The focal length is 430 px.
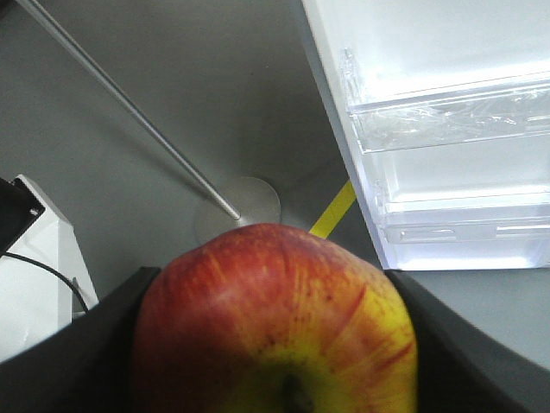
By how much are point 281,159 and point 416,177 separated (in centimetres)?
75.0

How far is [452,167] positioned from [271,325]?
1.897ft

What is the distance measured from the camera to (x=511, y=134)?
0.426m

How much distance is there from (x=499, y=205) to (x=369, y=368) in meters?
0.638

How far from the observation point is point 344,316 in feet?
0.272

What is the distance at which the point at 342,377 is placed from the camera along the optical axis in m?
0.081

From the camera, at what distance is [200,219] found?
135.5 cm

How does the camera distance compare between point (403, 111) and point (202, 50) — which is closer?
point (403, 111)

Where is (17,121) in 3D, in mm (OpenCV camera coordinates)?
(-1256, -417, 2089)

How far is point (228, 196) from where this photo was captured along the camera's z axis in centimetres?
135.8

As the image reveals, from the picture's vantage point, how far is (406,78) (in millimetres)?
454

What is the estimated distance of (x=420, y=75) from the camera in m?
0.450

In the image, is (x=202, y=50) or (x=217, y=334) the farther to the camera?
(x=202, y=50)

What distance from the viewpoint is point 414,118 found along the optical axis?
414 millimetres

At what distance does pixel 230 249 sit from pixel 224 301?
1.7 cm

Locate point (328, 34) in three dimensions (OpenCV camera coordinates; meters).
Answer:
(0.049, -0.155, 0.382)

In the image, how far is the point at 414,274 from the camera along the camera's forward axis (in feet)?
3.391

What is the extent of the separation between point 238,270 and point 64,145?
1.986 m

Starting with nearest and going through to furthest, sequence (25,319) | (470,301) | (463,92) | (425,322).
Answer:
(425,322)
(463,92)
(25,319)
(470,301)

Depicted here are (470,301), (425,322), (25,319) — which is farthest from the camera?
(470,301)

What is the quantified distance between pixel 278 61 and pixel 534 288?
1095 mm

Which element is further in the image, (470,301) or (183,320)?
(470,301)

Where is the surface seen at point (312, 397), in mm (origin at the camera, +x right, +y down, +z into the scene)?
(8, 38, 87)
